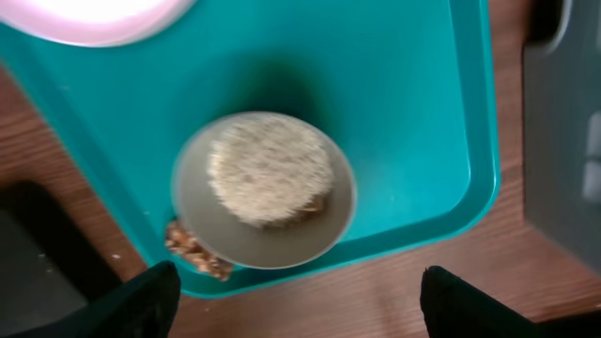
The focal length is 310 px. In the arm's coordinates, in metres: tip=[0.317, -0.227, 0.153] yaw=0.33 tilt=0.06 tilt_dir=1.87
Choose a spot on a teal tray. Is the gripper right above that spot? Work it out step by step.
Teal tray: pixel (404, 113)
Going straight down, the gripper lands at: (300, 142)
Error right in the picture ≈ 0.077 m
Error up in the picture ≈ 0.021 m
Picture right, in the arm's axes = (cos(yaw), sin(yaw)) = (cos(0.33), sin(0.33)) = (0.946, 0.324)
Picture up, in the arm's axes = (-sin(yaw), cos(yaw)) = (-0.324, 0.946)
Move = error right × picture right + error up × picture up = 0.077 × (0.946, 0.324) + 0.021 × (-0.324, 0.946) = (0.066, 0.045) m
New position = tip + move = (0.317, -0.227) + (0.066, 0.045) = (0.383, -0.182) m
Length of the move = √(0.066² + 0.045²) = 0.080 m
Lined up (within 0.02 m)? 0.080 ≥ 0.02, so no
